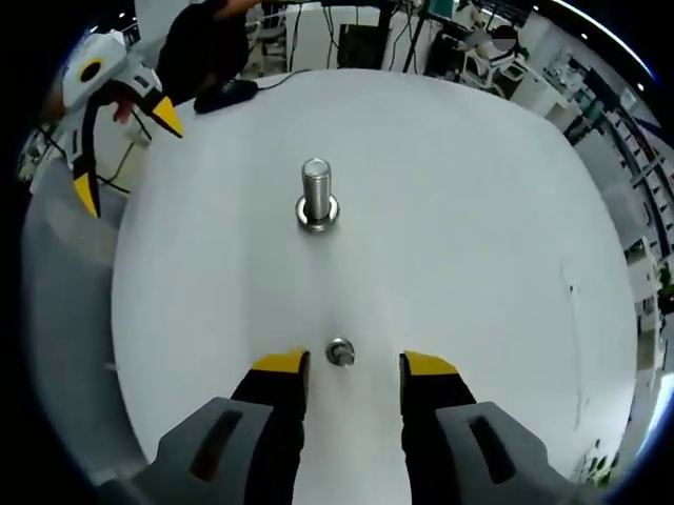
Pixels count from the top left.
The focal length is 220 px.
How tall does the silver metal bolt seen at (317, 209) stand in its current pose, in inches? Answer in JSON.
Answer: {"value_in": 2.6}
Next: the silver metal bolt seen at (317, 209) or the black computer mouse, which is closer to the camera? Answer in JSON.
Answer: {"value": "silver metal bolt"}
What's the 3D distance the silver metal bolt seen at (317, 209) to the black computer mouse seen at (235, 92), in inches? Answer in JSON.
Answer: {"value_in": 10.8}
